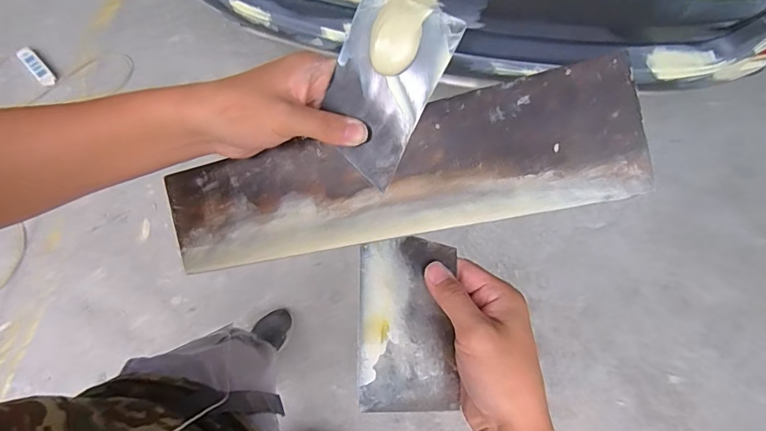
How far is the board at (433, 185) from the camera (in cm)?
34.6
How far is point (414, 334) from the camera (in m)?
0.34
